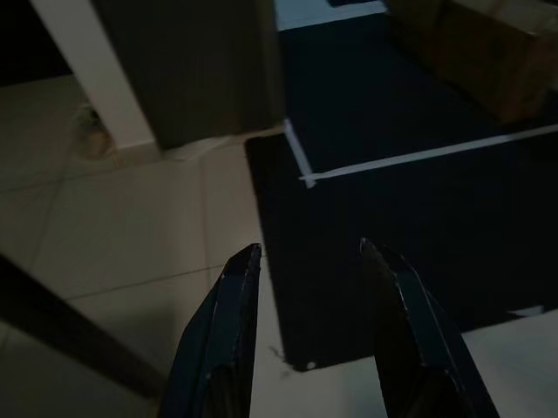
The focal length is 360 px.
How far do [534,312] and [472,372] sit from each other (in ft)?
3.096

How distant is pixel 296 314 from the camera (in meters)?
0.856

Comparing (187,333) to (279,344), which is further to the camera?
(279,344)

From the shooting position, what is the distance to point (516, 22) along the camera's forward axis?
1042 mm

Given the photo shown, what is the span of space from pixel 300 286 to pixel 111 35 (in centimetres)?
87.1

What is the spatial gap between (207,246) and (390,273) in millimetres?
945

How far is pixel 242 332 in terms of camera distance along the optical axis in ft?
0.239

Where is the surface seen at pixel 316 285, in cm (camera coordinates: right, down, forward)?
(8.3, 19.7, 89.9)

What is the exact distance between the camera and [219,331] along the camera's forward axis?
0.237 ft

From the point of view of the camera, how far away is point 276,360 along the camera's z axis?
795 millimetres

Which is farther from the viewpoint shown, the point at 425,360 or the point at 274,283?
the point at 274,283

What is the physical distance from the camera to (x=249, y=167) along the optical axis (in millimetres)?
1206

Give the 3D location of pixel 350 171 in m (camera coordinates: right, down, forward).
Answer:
(0.214, -0.112, 1.140)

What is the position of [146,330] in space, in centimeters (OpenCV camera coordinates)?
(-32.9, 29.8, 85.9)

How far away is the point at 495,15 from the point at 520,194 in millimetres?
558

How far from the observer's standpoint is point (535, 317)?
80.8cm

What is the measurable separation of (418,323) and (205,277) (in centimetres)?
91.5

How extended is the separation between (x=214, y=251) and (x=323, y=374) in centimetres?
43.0

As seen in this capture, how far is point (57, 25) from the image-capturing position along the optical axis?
96.4cm

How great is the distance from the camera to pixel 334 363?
30.68 inches

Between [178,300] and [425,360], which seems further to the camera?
[178,300]
